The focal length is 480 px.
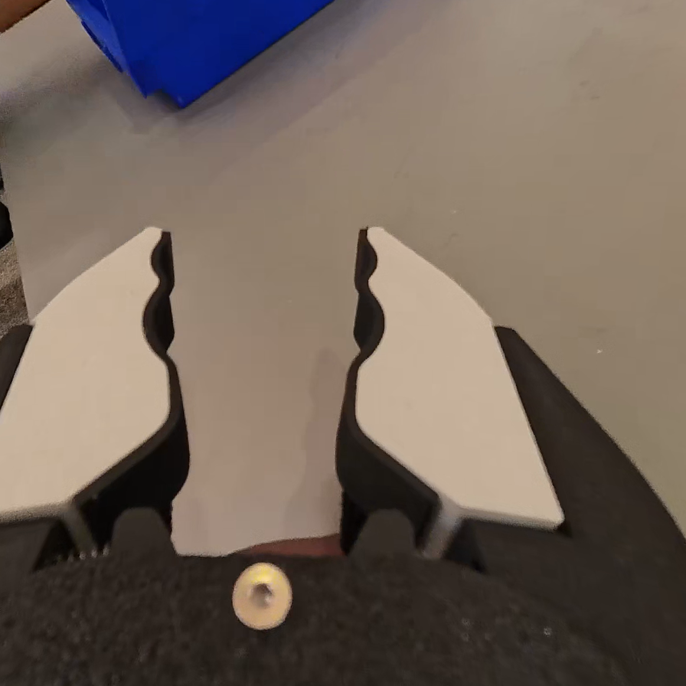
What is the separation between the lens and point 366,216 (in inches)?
9.44

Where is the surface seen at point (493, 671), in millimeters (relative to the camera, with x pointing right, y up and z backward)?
(13, -29, -53)

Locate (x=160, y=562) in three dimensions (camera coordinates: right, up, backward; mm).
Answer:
(-21, -23, -54)

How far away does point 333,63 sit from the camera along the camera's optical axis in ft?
0.987

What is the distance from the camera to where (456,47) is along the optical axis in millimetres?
277

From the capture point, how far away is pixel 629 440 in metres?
0.176

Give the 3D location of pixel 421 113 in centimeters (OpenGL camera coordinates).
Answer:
(4.2, 13.2, -26.1)

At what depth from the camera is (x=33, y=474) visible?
0.204 feet

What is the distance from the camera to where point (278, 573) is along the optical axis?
56 mm

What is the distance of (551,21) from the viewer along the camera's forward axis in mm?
266

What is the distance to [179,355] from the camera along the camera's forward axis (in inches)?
9.08

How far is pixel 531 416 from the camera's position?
0.270 feet
